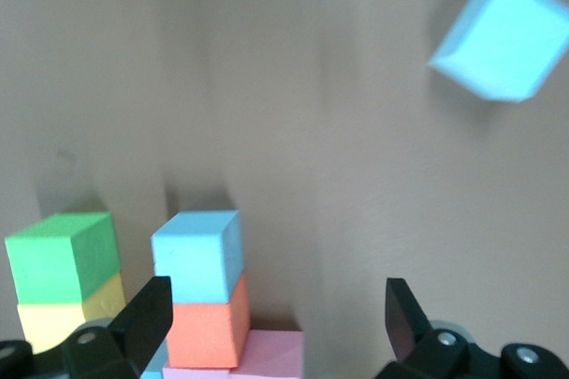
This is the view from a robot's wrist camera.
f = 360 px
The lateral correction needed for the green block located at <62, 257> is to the left.
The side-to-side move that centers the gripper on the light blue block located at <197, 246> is 0.072 metres to the left.
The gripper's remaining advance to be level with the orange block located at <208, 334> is 0.129 metres.
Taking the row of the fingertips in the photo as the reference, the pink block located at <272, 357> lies below it.
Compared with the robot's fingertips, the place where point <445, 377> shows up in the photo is lower.
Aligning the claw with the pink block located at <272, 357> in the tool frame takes 0.016 metres to the left and 0.130 metres down.
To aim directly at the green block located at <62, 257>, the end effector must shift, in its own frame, down.
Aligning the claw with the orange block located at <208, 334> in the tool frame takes 0.068 metres to the left and 0.094 metres down.
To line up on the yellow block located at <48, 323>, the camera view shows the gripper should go down.
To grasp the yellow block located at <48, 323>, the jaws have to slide left.
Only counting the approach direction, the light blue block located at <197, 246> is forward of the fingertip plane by 0.121 metres.
